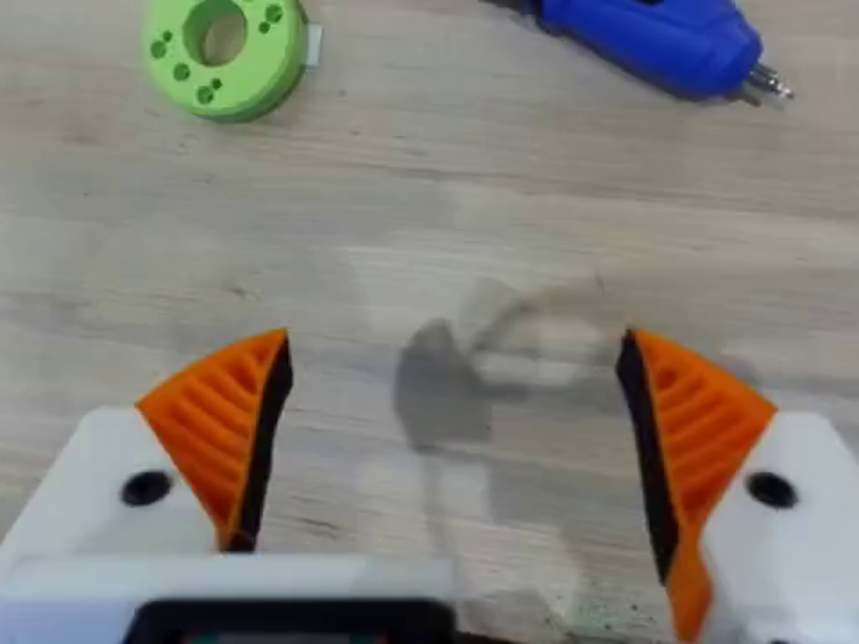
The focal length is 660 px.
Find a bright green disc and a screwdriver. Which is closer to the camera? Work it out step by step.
Bright green disc: pixel (233, 90), depth ≈ 35.5 cm
Screwdriver: pixel (682, 43), depth ≈ 30.1 cm
Compare the depths: 30.1 < 35.5
Answer: screwdriver
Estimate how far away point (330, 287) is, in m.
0.369
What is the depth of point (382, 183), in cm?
36.4
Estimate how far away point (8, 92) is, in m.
0.398
